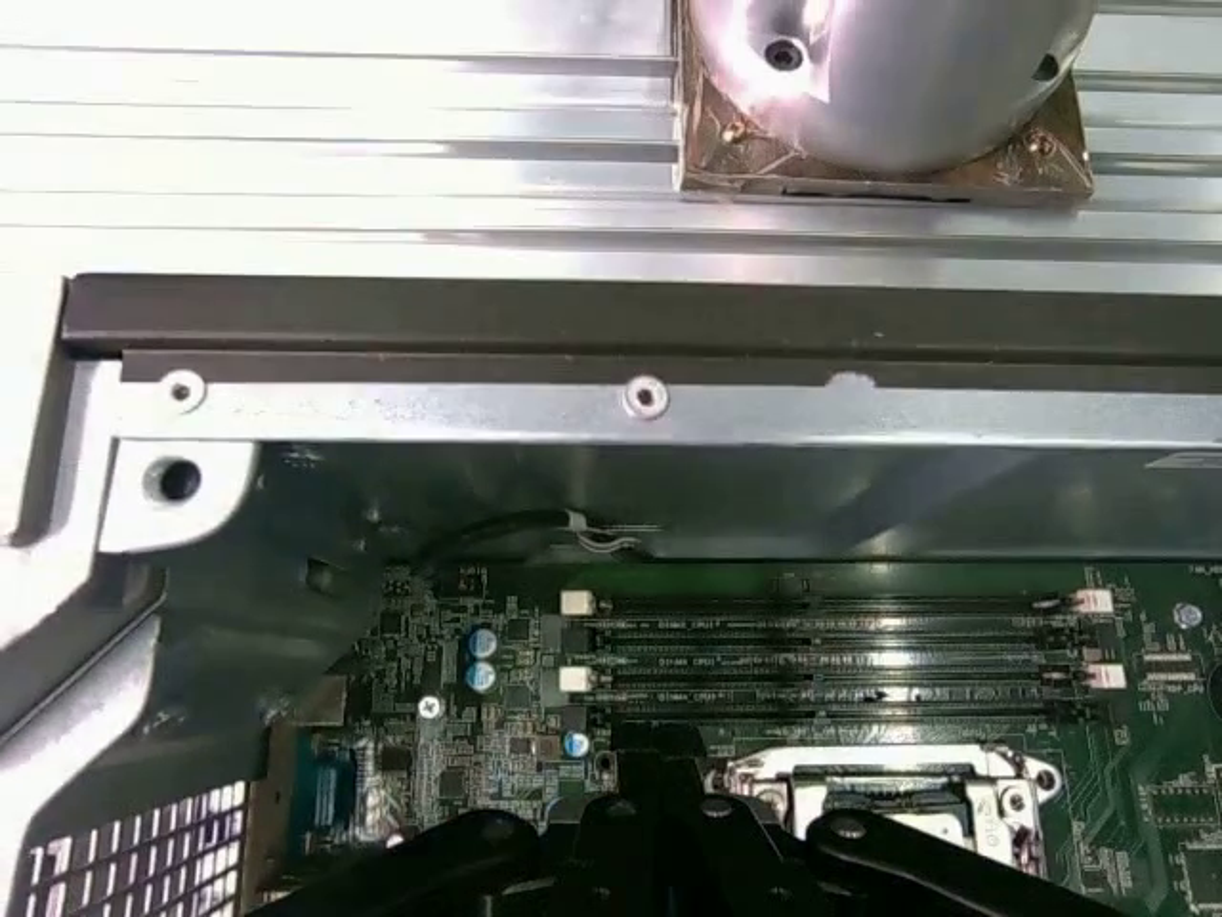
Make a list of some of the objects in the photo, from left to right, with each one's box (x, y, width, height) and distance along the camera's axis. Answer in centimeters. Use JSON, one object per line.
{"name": "green motherboard", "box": [311, 562, 911, 353], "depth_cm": 22.0}
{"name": "blue capacitor", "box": [464, 661, 32, 32], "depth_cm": 21.3}
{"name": "blue capacitor", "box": [468, 627, 30, 34], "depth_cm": 21.5}
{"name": "blue capacitor", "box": [563, 732, 29, 26], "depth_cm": 21.0}

